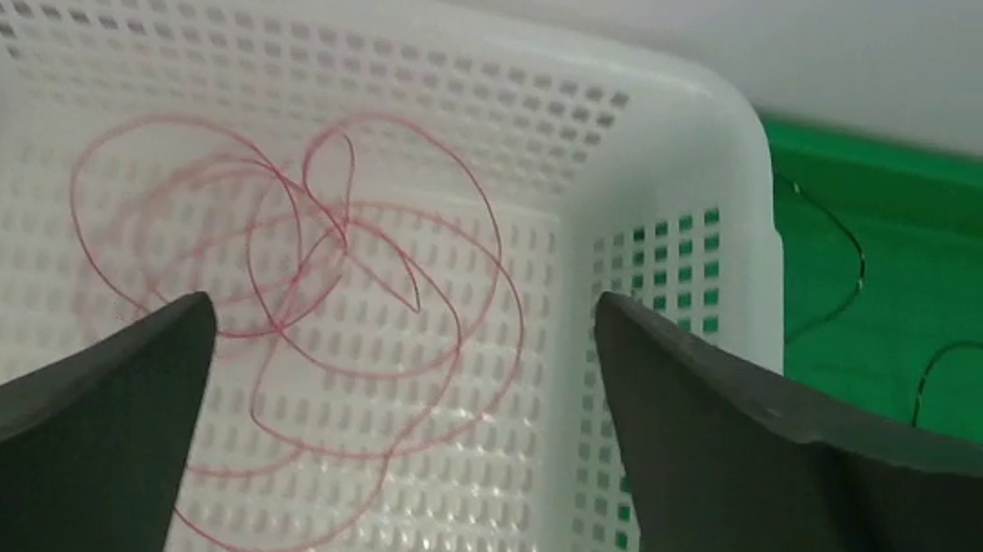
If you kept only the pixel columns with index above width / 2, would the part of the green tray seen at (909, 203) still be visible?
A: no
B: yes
B
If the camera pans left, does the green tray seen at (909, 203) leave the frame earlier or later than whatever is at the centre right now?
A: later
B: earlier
B
